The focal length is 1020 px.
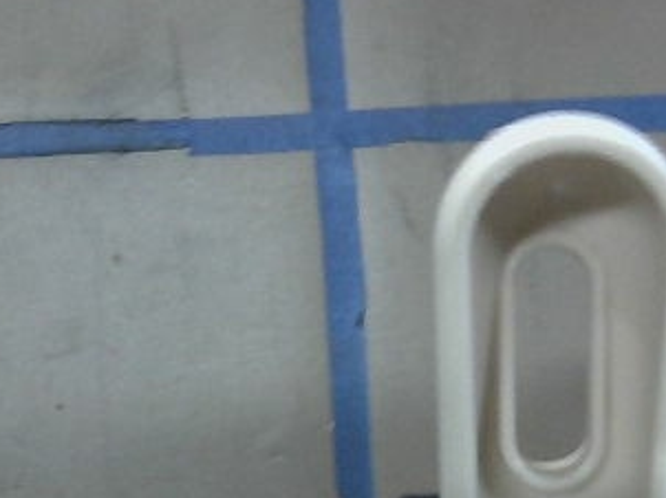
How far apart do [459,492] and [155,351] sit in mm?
153

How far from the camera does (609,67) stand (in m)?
0.268

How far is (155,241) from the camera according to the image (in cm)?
27.7

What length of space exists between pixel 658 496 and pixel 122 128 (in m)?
0.191

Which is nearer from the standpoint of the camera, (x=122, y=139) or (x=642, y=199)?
(x=642, y=199)

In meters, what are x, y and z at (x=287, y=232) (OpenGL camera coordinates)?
(-0.012, 0.004, -0.273)

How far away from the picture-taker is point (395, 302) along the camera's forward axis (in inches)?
10.46

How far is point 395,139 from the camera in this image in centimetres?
27.2

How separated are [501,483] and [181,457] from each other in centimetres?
13.4

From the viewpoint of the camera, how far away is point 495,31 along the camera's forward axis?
0.274 m

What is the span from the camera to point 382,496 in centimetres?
25.8

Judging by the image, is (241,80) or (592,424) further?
(241,80)

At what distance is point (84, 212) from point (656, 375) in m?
0.184

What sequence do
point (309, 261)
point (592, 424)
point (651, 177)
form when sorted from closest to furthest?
point (651, 177), point (592, 424), point (309, 261)

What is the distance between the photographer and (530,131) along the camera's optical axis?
0.409ft

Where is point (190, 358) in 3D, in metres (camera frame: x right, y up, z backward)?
(-0.037, -0.029, -0.271)

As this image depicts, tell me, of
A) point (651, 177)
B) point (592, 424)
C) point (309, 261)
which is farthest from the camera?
point (309, 261)

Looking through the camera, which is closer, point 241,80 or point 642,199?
point 642,199

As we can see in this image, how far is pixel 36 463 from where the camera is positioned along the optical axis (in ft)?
0.894

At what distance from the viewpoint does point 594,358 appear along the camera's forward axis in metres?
0.149

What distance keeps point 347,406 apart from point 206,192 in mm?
68

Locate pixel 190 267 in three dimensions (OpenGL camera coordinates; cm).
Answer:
(-3.7, -0.5, -27.4)

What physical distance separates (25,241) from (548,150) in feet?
0.624
